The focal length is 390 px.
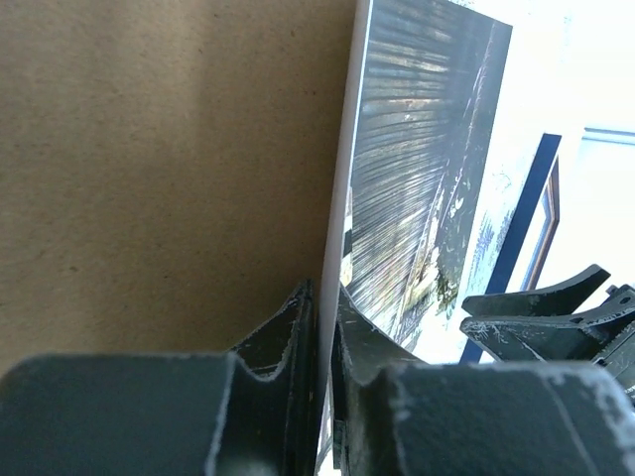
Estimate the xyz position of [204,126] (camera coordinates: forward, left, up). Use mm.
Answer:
(96, 30, 28)

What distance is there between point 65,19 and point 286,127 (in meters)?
0.061

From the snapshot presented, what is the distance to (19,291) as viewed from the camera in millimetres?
75

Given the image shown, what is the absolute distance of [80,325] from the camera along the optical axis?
0.086 m

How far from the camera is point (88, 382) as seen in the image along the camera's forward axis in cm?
3.2

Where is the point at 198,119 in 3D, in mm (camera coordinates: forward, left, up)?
(95, 30, 29)

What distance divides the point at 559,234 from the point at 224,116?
0.893 m

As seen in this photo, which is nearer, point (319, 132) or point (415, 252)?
point (319, 132)

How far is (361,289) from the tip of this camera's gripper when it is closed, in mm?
43

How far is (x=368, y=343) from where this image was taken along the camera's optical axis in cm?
8.6

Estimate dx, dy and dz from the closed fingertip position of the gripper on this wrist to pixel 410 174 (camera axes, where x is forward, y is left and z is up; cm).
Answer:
(4.8, -4.6, 5.3)

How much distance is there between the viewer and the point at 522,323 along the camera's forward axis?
0.293 metres

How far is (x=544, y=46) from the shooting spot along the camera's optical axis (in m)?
0.345

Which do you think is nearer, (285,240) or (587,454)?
(587,454)

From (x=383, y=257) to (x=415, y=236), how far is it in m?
0.037

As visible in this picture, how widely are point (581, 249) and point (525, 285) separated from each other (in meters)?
0.241

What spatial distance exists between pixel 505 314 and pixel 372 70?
0.934 feet

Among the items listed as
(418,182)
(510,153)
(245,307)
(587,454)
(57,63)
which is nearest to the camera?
(587,454)

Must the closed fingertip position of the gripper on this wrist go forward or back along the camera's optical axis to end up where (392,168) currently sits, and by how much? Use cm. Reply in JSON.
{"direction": "forward", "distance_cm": 3.0}

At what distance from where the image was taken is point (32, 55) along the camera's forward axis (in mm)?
67

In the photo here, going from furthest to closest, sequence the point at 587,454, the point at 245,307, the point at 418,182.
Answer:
the point at 418,182 → the point at 245,307 → the point at 587,454

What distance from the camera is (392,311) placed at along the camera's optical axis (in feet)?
0.744

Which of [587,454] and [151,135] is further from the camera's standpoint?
[151,135]

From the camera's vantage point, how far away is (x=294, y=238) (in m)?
0.138

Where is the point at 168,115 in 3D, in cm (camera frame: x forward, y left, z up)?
(8.9, 3.6, 2.8)

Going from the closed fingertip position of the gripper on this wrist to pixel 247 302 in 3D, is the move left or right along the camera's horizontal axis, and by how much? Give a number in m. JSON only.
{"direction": "left", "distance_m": 0.023}
